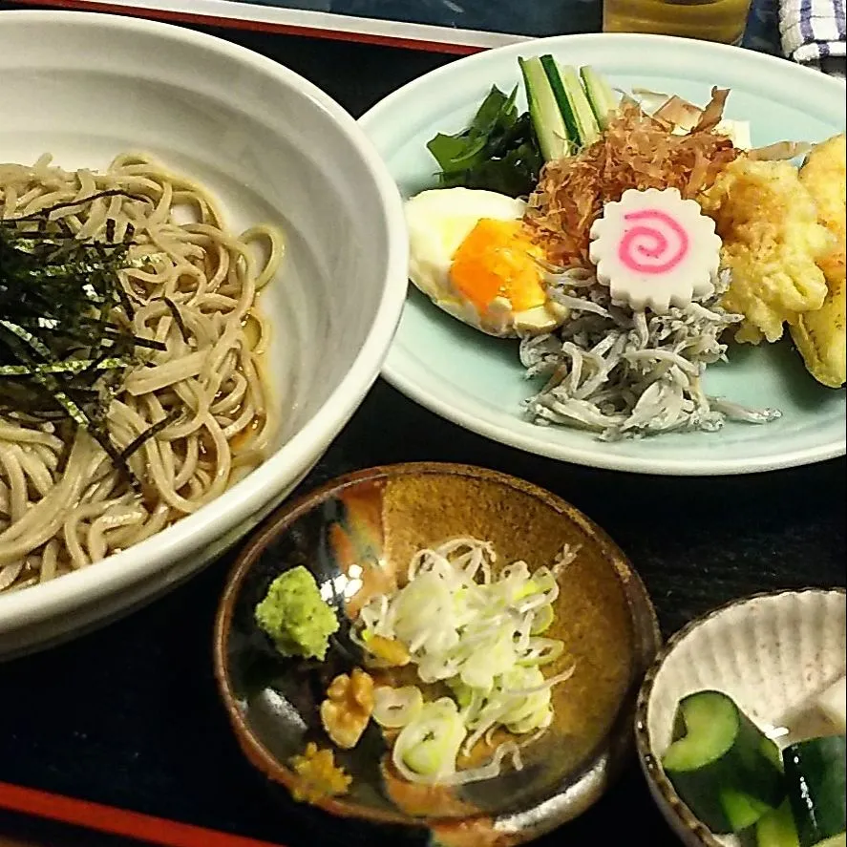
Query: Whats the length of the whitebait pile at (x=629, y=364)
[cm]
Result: 7.8cm
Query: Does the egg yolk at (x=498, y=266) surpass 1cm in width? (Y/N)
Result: Y
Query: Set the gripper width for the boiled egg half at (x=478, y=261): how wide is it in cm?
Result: 4.0cm
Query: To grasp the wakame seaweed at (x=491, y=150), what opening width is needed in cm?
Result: 3.3cm
